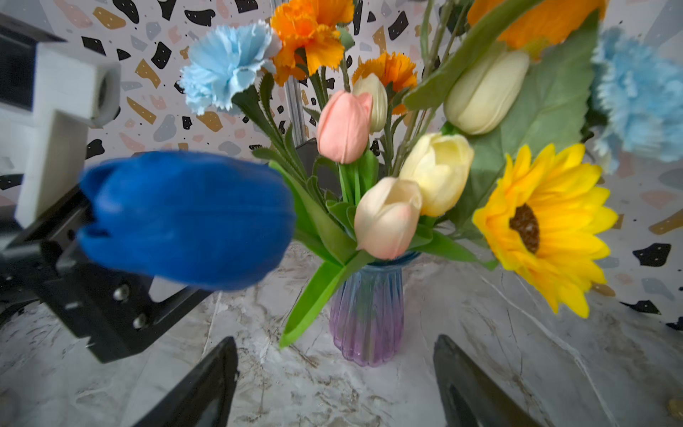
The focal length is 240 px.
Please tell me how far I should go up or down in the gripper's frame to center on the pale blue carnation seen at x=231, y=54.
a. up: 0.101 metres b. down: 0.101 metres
a
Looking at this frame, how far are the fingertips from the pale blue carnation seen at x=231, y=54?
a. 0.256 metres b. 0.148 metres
b
